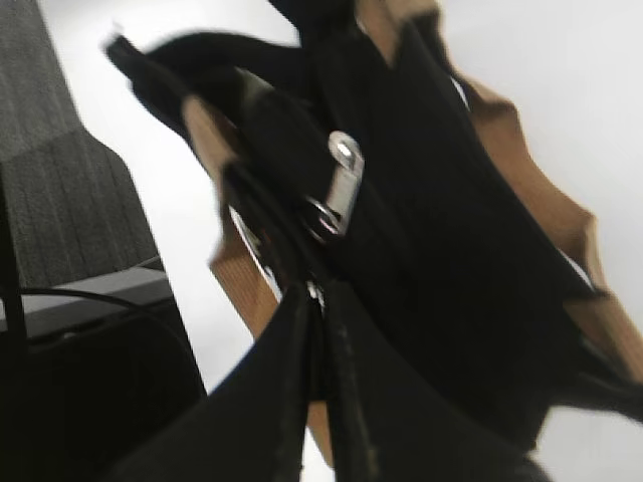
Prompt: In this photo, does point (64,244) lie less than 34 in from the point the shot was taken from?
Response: no

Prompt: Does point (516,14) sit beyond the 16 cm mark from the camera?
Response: yes

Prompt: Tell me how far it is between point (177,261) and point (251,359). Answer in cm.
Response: roughly 31.5 cm

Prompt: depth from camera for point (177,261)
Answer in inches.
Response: roughly 15.1 in

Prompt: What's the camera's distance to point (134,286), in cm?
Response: roughly 85.9 cm

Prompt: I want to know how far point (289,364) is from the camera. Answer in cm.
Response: roughly 8.3 cm

